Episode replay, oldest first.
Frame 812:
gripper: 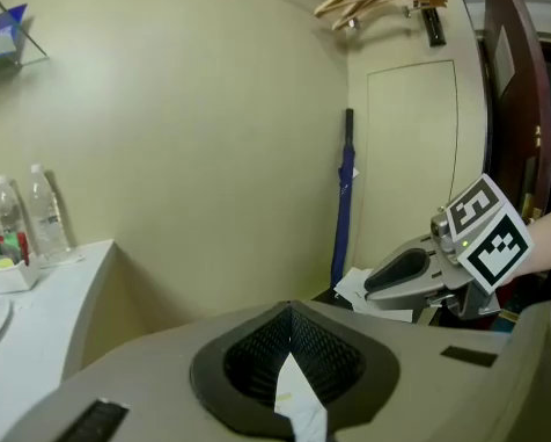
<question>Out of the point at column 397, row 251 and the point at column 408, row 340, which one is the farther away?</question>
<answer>point at column 397, row 251</answer>
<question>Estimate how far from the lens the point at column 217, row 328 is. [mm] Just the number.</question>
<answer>74</answer>
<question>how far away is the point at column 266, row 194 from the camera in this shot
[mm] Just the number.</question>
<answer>587</answer>
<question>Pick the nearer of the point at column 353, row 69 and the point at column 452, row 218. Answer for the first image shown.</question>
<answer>point at column 452, row 218</answer>
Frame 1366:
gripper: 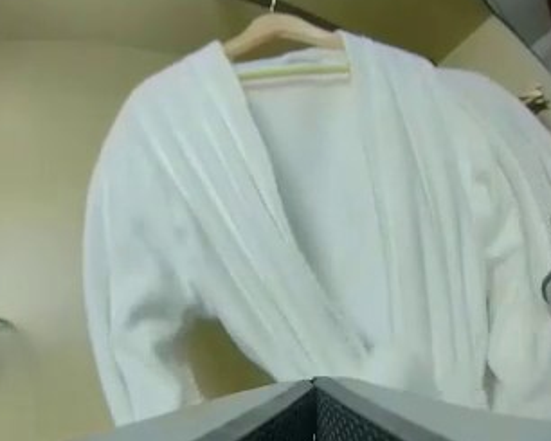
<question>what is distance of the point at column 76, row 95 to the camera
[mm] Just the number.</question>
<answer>512</answer>
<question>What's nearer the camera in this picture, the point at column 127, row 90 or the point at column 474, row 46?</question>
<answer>point at column 127, row 90</answer>
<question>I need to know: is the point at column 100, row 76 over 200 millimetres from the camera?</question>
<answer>yes</answer>
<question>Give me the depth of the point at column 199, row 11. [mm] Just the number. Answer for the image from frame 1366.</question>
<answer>586</answer>
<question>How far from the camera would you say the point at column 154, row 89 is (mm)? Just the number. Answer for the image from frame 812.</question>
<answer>329</answer>
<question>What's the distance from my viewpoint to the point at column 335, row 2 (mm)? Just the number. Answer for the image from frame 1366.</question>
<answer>609</answer>
